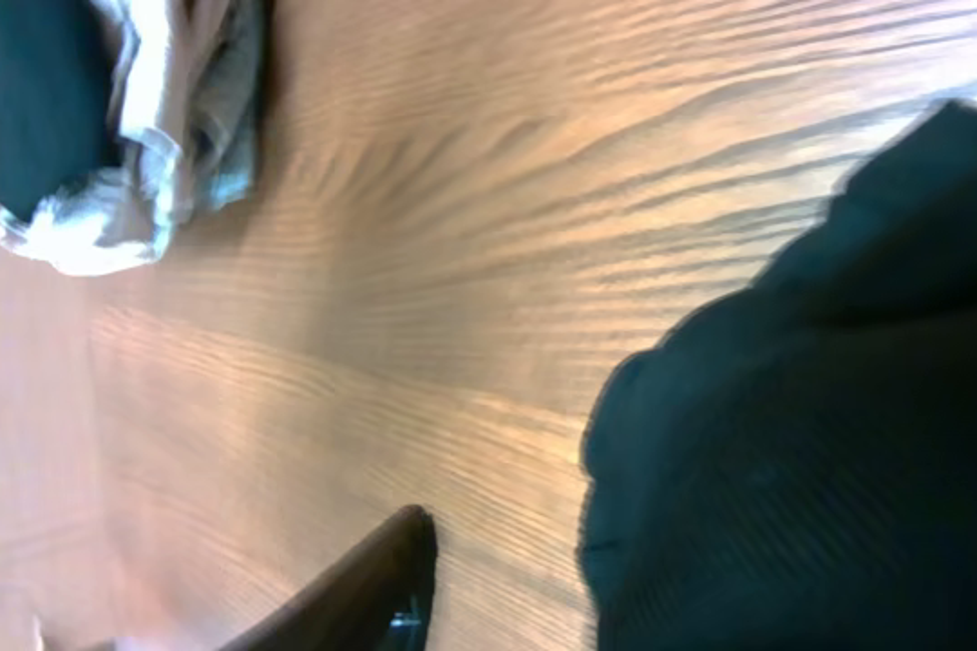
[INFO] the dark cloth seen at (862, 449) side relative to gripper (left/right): right
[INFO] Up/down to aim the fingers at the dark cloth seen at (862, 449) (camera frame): up
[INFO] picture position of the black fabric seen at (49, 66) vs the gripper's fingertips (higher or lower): higher
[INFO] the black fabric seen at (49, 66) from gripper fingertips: 32 centimeters
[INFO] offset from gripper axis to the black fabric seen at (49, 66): 23 centimeters left; 7 centimeters up
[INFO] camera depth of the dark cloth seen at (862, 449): 7 centimeters
